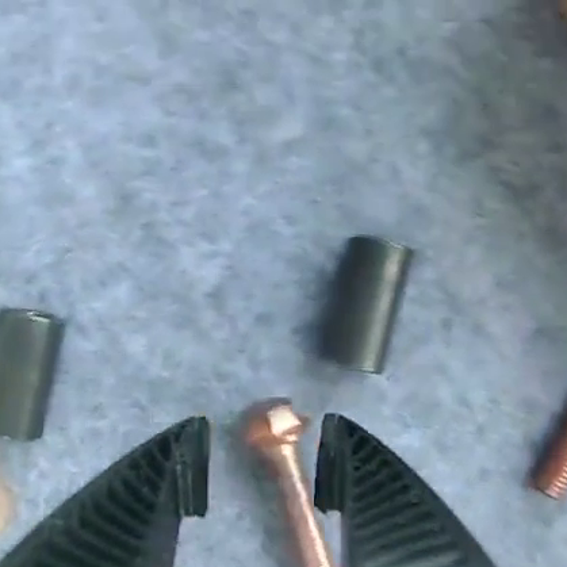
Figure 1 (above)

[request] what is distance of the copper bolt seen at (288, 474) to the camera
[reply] That's 172 millimeters.
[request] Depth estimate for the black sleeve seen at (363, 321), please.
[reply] Close to 166 millimeters.
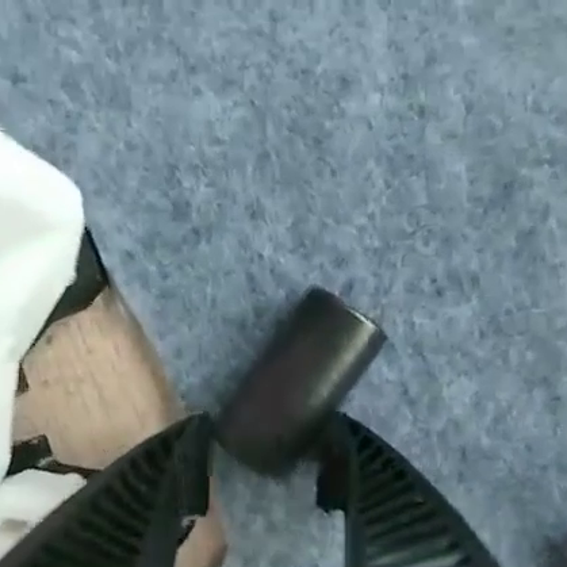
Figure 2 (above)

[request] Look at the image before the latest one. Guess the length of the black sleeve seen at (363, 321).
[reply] It measures roughly 36 millimeters.
